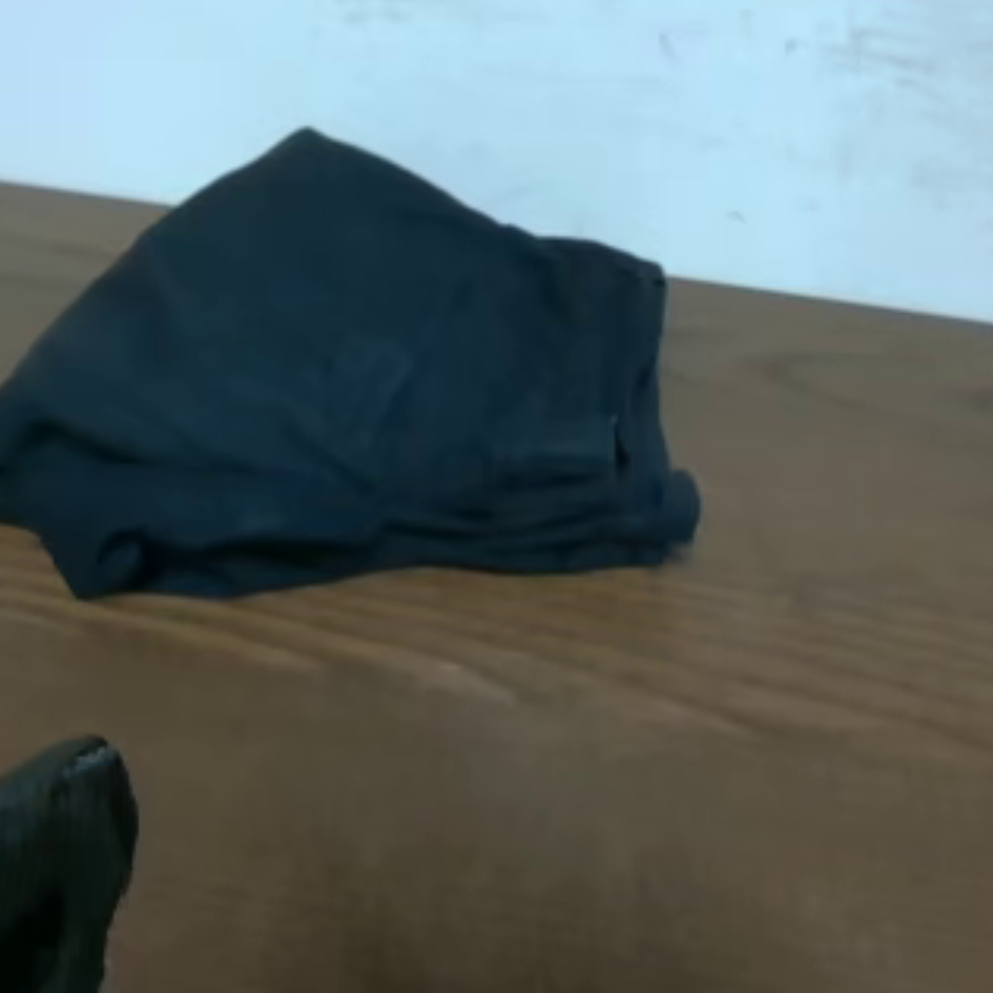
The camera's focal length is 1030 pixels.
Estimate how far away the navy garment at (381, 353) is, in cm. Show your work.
Actual size ≈ 26.2 cm
Edge pixels: (7, 381), (658, 334)
Size in pixels = √((658 − 7)² + (381 − 334)²) = 653 px
Depth = focal length × actual size / size in pixels = 1030 × 26.2 / 653 = 41.3 cm
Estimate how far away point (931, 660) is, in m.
0.358
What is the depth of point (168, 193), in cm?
61.5
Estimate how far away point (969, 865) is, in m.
0.287
